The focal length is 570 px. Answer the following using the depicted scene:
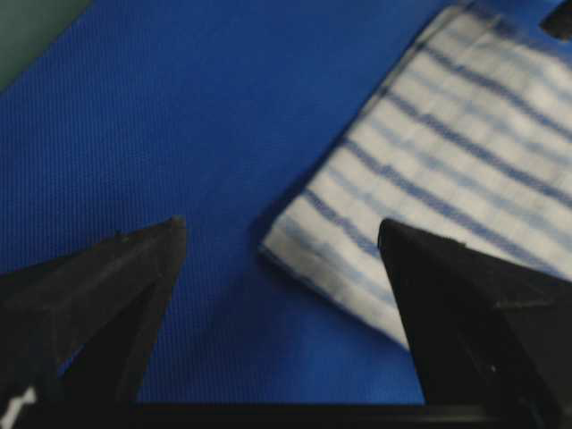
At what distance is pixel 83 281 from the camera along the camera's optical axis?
107mm

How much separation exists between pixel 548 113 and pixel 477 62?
0.033m

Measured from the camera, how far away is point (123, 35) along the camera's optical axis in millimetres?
224

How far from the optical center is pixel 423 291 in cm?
12.9

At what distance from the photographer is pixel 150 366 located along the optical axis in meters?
0.182

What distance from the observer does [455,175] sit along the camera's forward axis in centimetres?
20.6

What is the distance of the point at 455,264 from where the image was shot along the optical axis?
11.6 centimetres

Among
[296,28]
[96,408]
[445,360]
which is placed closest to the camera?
[96,408]

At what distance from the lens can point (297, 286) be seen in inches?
7.56

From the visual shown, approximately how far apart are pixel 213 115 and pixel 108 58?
0.048 metres

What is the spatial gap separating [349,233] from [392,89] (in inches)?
2.46

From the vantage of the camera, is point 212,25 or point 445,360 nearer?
point 445,360

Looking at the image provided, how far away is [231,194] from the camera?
8.00 inches

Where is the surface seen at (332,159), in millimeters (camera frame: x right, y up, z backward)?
(20, 19, -205)

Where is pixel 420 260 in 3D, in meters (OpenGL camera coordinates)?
(0.032, -0.011, -0.127)

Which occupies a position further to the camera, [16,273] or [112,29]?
[112,29]

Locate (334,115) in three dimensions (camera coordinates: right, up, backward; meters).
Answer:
(0.022, 0.036, -0.216)

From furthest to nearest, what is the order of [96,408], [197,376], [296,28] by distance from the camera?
[296,28], [197,376], [96,408]

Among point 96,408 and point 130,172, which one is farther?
point 130,172

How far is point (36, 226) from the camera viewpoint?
19.8 cm

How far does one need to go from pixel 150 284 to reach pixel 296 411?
6.8cm

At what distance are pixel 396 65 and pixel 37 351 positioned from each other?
0.583 feet

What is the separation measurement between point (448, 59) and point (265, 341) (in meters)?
0.130
